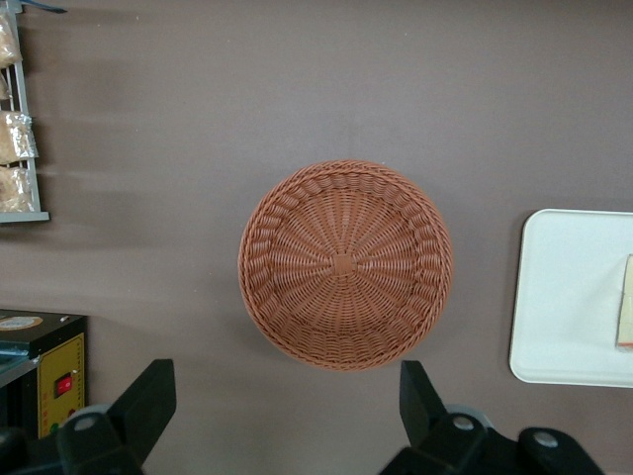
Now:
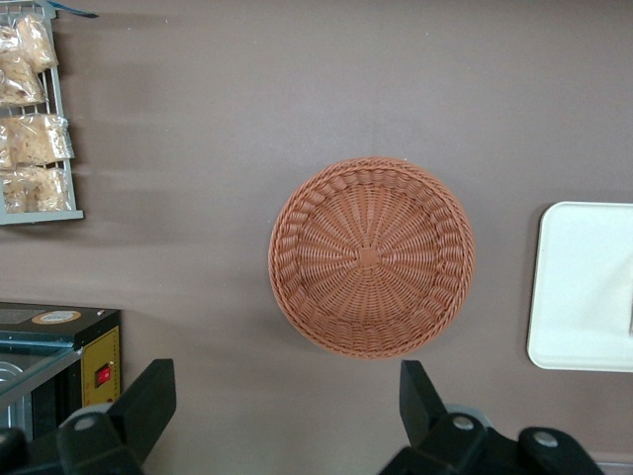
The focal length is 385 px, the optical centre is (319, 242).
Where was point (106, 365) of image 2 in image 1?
[68, 374]
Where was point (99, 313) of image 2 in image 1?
[62, 319]
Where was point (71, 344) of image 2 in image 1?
[26, 353]
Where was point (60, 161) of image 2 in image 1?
[24, 161]
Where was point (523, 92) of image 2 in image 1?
[505, 95]
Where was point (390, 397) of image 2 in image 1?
[366, 410]
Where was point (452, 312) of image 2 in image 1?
[429, 322]
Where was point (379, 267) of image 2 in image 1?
[354, 275]
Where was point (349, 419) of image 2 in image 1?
[324, 433]
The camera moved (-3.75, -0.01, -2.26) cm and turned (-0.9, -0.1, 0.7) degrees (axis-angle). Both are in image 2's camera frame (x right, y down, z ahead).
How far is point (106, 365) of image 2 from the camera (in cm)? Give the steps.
Same point in image 1: (68, 374)
Lens distortion: small
With the camera's turn undone = (68, 374) rotated by (0.9, 0.1, -0.7) degrees = (72, 370)
Shift in x = 72 - 106 = -34 px
Pixels from centre = 72 - 319 = -247 px
Depth = (focal length × move right - pixels from centre × move ahead) / shift = (385 × (-3.75) - (-247) × (-2.26)) / (-34) = (-1443.75 - 558.22) / (-34) = -2001.97 / (-34) = 58.9 cm
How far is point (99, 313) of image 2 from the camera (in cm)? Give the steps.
Same point in image 1: (62, 319)
Lens distortion: small
With the camera's turn undone = (62, 319) rotated by (0.9, 0.1, -0.7) degrees = (65, 316)
Shift in x = 65 - 99 = -34 px
Pixels from centre = 65 - 319 = -254 px
Depth = (focal length × move right - pixels from centre × move ahead) / shift = (385 × (-3.75) - (-254) × (-2.26)) / (-34) = (-1443.75 - 574.04) / (-34) = -2017.79 / (-34) = 59.3 cm
